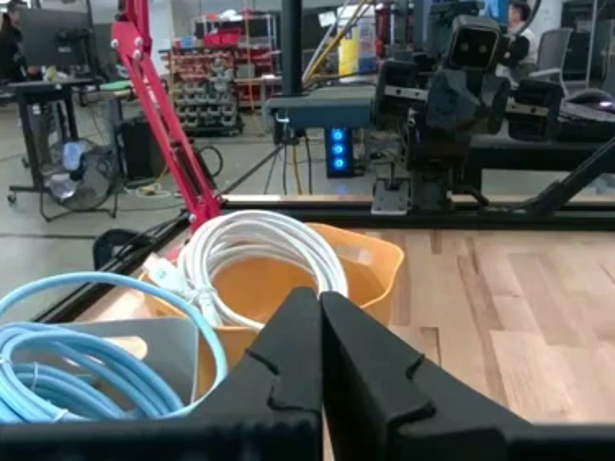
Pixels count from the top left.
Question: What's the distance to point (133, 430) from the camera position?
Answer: Roughly 35 mm

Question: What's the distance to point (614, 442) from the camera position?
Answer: Roughly 36 mm

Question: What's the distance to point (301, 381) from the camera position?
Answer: Roughly 68 mm

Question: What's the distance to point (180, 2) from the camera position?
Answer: Roughly 4293 mm

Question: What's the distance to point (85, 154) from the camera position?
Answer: Roughly 3467 mm

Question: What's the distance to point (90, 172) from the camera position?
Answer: Roughly 3511 mm

